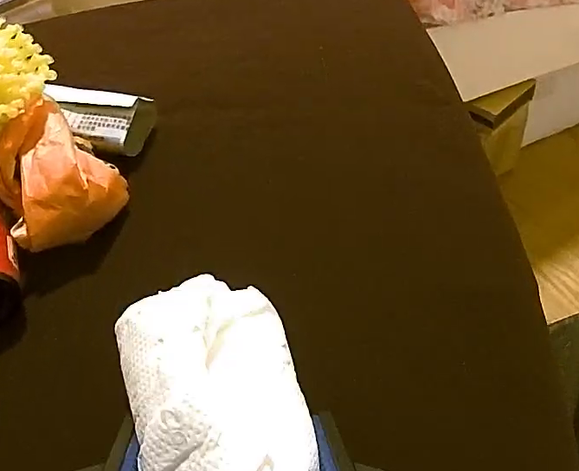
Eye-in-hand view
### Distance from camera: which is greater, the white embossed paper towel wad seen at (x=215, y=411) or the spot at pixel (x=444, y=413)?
The spot at pixel (x=444, y=413) is farther.

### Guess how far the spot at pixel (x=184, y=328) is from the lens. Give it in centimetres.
10.6 cm, roughly.

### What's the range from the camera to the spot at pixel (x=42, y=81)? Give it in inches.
The spot at pixel (x=42, y=81) sits about 6.9 in away.

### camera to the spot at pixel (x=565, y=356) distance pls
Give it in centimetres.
Estimated at 29.0 cm.

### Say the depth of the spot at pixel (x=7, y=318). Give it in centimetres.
Its depth is about 15.6 cm.

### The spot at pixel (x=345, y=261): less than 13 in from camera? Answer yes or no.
yes

